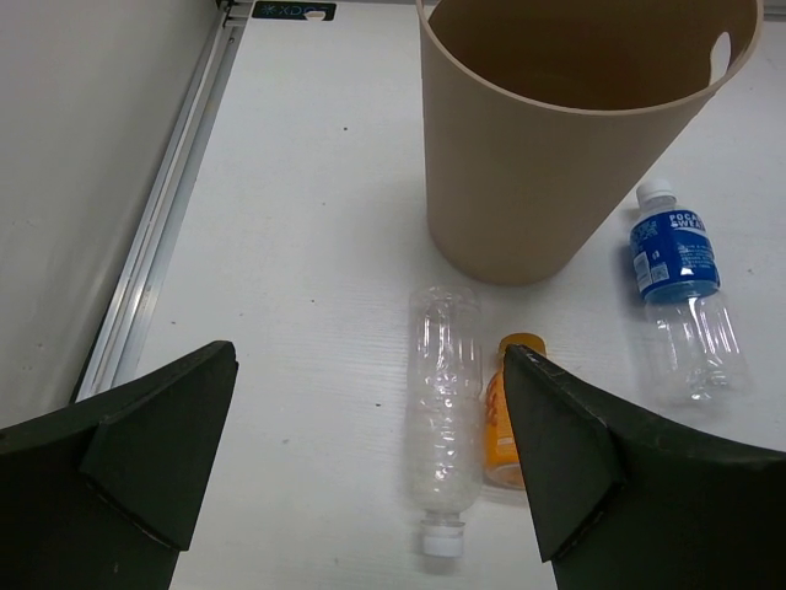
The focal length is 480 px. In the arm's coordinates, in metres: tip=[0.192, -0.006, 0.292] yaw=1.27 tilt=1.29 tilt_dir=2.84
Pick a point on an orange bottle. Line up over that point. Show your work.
Orange bottle: pixel (504, 470)
Where the gripper would land: (381, 452)
Error right in the picture ≈ 0.094 m
Error up in the picture ≈ -0.018 m
Picture right, in the arm's axes = (cos(yaw), sin(yaw)) = (cos(1.27), sin(1.27)) = (0.296, 0.955)
Picture up, in the arm's axes = (-sin(yaw), cos(yaw)) = (-0.955, 0.296)
Move = error right * picture right + error up * picture up = 0.094 * (0.296, 0.955) + (-0.018) * (-0.955, 0.296) = (0.045, 0.084) m
New position = tip + move = (0.192, -0.006) + (0.045, 0.084) = (0.237, 0.078) m
Length of the move = sqrt(0.045^2 + 0.084^2) = 0.095 m
Lined up before the move (within 0.02 m)? 0.095 >= 0.02, so no
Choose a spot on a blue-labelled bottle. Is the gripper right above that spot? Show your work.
Blue-labelled bottle: pixel (696, 361)
Where the gripper would land: (381, 452)
Error right in the picture ≈ 0.286 m
Error up in the picture ≈ 0.077 m
Picture right, in the arm's axes = (cos(yaw), sin(yaw)) = (cos(1.27), sin(1.27)) = (0.296, 0.955)
Picture up, in the arm's axes = (-sin(yaw), cos(yaw)) = (-0.955, 0.296)
Move = error right * picture right + error up * picture up = 0.286 * (0.296, 0.955) + 0.077 * (-0.955, 0.296) = (0.011, 0.296) m
New position = tip + move = (0.192, -0.006) + (0.011, 0.296) = (0.203, 0.290) m
Length of the move = sqrt(0.011^2 + 0.296^2) = 0.296 m
Lined up (within 0.02 m)? 0.296 >= 0.02, so no
